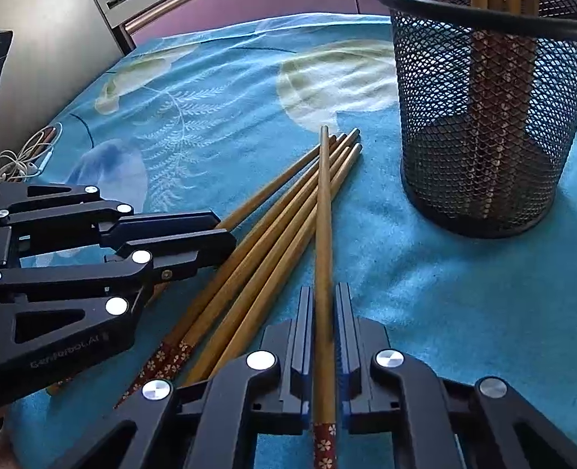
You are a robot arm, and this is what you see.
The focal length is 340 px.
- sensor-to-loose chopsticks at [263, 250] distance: 157 millimetres.
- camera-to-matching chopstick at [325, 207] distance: 152 millimetres.
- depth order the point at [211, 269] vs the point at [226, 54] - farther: The point at [226, 54].
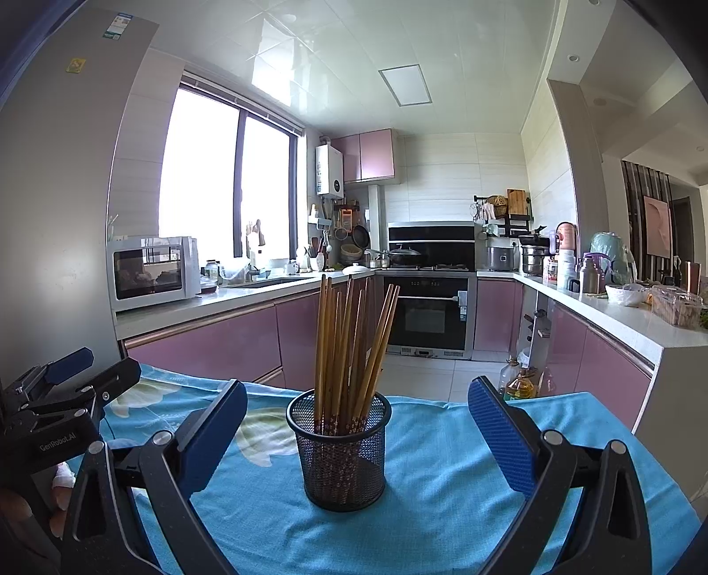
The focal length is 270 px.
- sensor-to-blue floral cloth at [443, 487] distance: 221 millimetres.
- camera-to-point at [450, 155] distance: 2476 millimetres.
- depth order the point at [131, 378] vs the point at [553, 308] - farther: The point at [553, 308].
